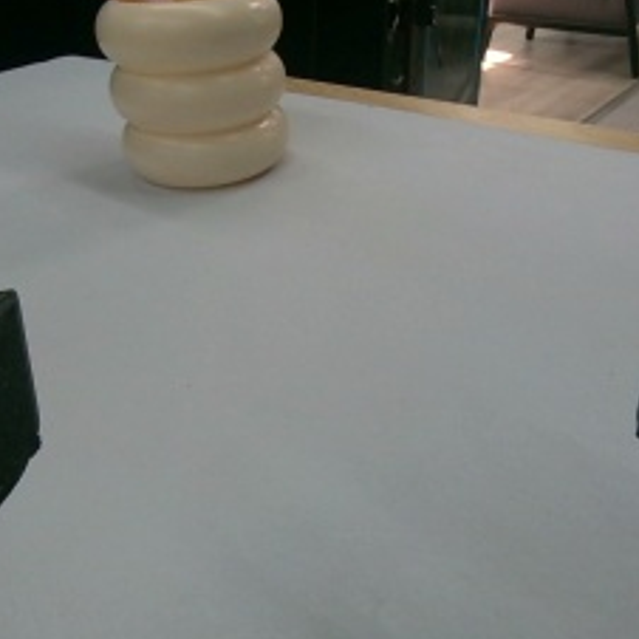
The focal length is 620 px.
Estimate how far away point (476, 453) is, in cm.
18.6
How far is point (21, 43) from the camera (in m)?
0.94
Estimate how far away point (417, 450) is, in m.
0.19
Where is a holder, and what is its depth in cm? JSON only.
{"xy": [199, 91], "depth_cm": 32.5}
